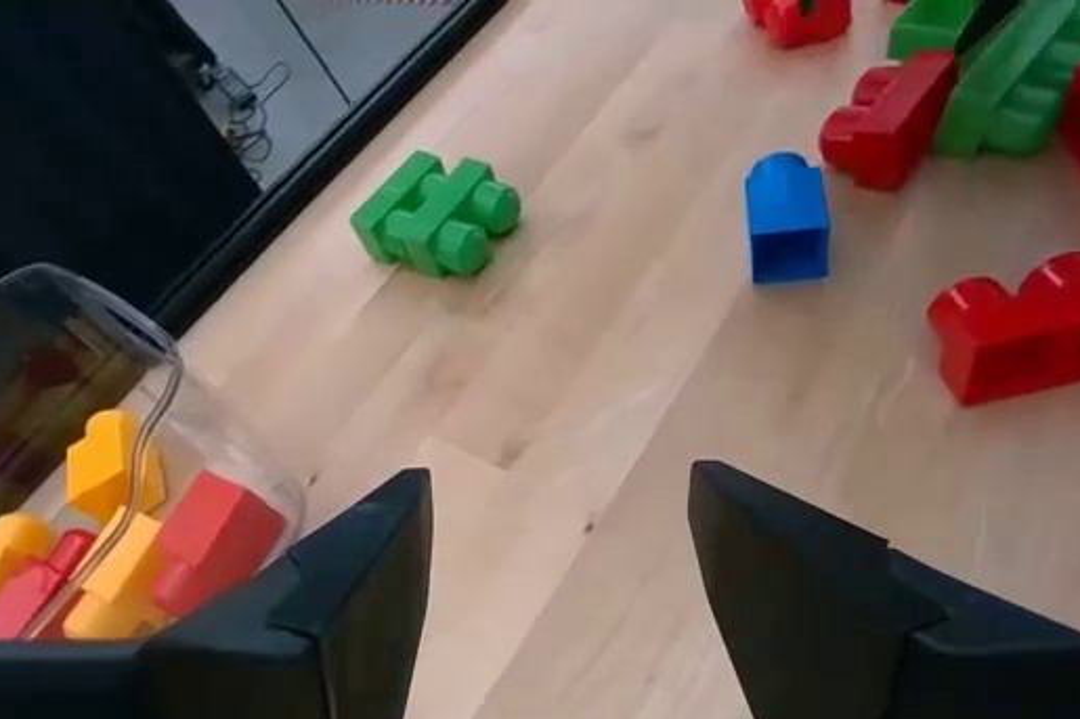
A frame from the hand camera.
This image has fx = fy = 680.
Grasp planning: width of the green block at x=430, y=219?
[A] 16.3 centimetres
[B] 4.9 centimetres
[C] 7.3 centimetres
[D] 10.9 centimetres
[C] 7.3 centimetres
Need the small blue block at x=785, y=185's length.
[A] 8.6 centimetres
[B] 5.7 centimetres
[B] 5.7 centimetres
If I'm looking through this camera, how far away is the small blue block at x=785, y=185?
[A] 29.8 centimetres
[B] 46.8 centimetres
[A] 29.8 centimetres
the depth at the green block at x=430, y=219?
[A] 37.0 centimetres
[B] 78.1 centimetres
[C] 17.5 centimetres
[A] 37.0 centimetres
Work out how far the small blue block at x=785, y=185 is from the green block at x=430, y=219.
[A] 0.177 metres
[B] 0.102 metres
[A] 0.177 metres
